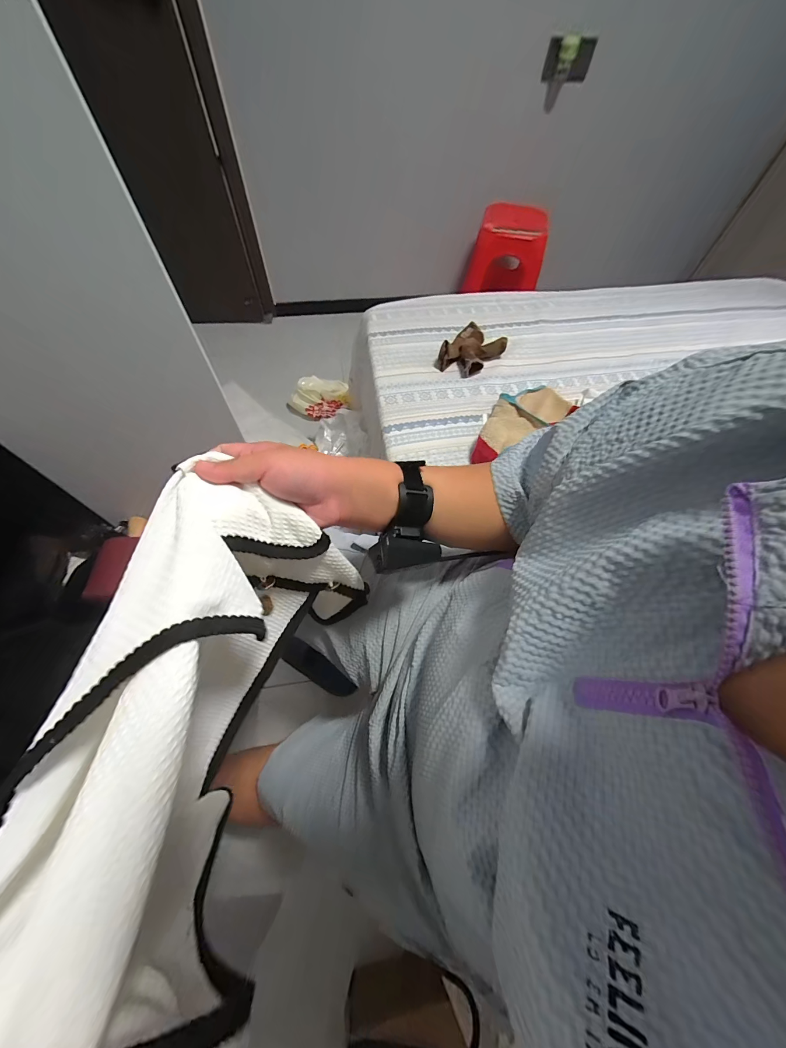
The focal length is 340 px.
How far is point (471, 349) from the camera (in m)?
0.885
